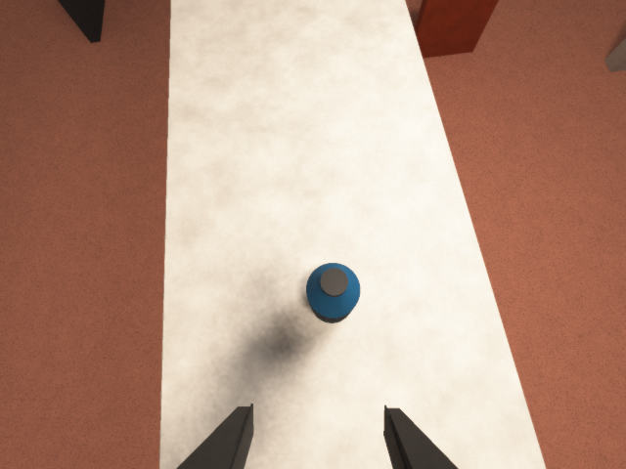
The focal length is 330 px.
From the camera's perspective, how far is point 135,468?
3.839 ft

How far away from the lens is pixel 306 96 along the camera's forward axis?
0.641 meters

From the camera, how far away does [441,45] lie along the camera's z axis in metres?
1.654

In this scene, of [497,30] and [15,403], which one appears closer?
[15,403]

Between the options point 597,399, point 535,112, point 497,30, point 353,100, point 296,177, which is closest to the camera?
point 296,177

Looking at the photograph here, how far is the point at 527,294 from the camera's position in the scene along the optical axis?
1.315m

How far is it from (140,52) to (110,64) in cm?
17.5

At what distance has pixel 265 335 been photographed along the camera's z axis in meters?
0.499

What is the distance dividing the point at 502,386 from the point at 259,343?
353 mm

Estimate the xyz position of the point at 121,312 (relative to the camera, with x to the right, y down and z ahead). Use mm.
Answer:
(-786, 320, 1351)

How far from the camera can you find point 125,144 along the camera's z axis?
5.301 feet

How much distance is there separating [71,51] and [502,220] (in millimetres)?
2397

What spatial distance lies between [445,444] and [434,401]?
0.053 meters

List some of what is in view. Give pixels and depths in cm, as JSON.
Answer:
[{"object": "bottle", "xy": [333, 288], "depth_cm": 35.2}]

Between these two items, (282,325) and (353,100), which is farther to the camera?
(353,100)

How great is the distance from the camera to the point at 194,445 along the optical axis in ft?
1.495

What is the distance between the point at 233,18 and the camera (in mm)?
715

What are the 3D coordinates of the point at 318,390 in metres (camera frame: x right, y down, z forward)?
(0.008, 0.224, 0.472)
